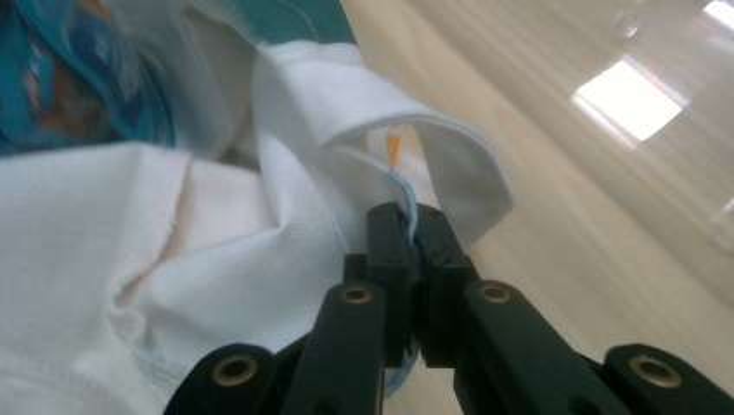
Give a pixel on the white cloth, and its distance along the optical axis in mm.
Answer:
(310, 172), 118 mm

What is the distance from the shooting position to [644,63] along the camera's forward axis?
0.230 meters

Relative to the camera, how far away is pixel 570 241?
17.7 cm

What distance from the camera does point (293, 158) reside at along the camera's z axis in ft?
0.401

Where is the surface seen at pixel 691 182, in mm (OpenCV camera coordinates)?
(169, -13, 194)

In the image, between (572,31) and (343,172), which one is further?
(572,31)

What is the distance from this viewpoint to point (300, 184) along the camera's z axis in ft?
0.379

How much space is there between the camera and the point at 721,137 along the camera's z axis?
20.7 cm

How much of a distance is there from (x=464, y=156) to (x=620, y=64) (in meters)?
0.186

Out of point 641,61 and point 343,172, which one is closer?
point 343,172

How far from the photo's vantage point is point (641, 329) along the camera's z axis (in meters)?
0.160

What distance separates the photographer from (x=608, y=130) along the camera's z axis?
20.6cm

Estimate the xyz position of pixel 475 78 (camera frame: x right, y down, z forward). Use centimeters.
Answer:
(6.3, -7.5, 21.9)

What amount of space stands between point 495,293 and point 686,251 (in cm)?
16.5

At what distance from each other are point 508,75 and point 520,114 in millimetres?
29

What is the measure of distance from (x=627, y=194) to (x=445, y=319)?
0.164 meters

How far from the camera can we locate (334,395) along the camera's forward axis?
0.161 ft

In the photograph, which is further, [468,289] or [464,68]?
[464,68]
